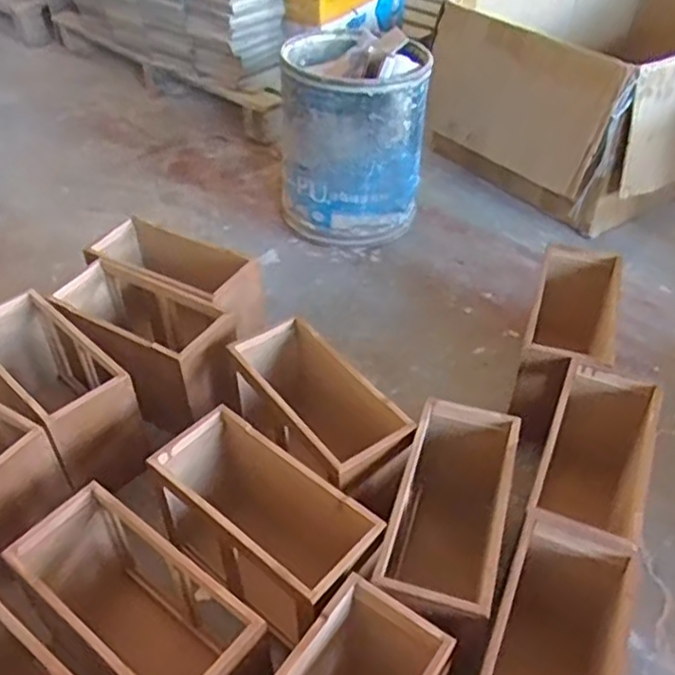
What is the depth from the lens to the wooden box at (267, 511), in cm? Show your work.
Edge pixels: (153, 453), (330, 598)
Real size across the line of sight ≈ 29.5 cm
Apparent size = sqrt((330 - 153)^2 + (598 - 453)^2) = 229 px
Focal length ≈ 690 px
Distance from the camera = focal length * real size / apparent size = 690 * 29.5 / 229 = 88.9 cm
